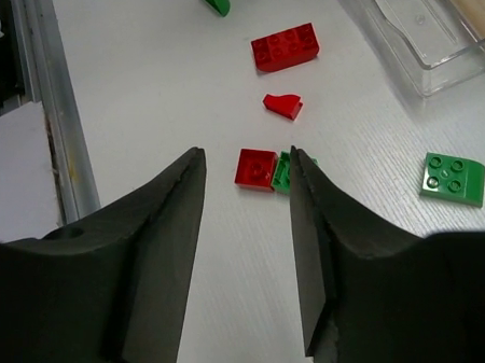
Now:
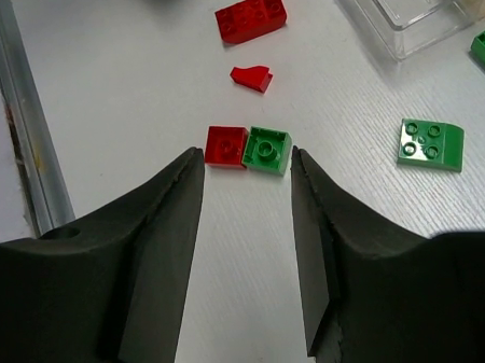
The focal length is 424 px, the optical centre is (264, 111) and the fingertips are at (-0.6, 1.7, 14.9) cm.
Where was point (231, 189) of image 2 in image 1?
[258, 210]
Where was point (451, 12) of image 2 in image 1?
[476, 55]
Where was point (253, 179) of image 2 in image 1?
[280, 201]
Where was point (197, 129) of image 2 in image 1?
[229, 151]
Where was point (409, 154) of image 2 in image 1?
[432, 187]
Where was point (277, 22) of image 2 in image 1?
[310, 54]
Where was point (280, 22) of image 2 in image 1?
[313, 54]
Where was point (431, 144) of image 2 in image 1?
[454, 179]
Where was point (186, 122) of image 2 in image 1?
[219, 143]
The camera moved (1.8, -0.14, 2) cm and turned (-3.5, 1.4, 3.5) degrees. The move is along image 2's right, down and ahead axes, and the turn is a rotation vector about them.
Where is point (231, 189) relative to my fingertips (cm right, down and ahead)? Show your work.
Same point in image 1: (258, 210)
Lens distortion: small
With the camera's turn undone = (258, 210) rotated by (3.5, -1.4, -3.5) degrees = (253, 184)
Disparity in x = 253 - 231 = 22 px
Pixels from centre = 253 - 264 = -11 px
Depth = (focal length · move right - pixels from centre · move ahead) / disparity = (424 · 1.8 - (-11) · 2) / 22 = (763.2 - (-22)) / 22 = 785.2 / 22 = 35.7 cm
Right of the camera = (x - centre x) · depth / focal length = (231 - 264) · 35.7 / 424 = -2.8 cm
Down from the camera = (y - centre y) · depth / focal length = (189 - 111) · 35.7 / 424 = 6.6 cm
From the fingertips = (right, down, depth) - fingertips = (-2.8, 6.6, 35.7) - (-0.6, 1.7, 14.9) = (-2.2, 4.9, 20.8) cm
Between the fingers? no
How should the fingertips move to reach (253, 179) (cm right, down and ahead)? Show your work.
Same point in image 1: (280, 201)
Lens distortion: small
With the camera's turn undone = (280, 201) rotated by (3.5, -1.4, -3.5) degrees = (274, 173)
Disparity in x = 274 - 253 = 21 px
Pixels from centre = 274 - 264 = 10 px
Depth = (focal length · move right - pixels from centre · move ahead) / disparity = (424 · 1.8 - 10 · 2) / 21 = (763.2 - 20) / 21 = 743.2 / 21 = 35.4 cm
Right of the camera = (x - centre x) · depth / focal length = (253 - 264) · 35.4 / 424 = -0.9 cm
Down from the camera = (y - centre y) · depth / focal length = (179 - 111) · 35.4 / 424 = 5.7 cm
From the fingertips = (right, down, depth) - fingertips = (-0.9, 5.7, 35.4) - (-0.6, 1.7, 14.9) = (-0.3, 4.0, 20.5) cm
Between the fingers? no
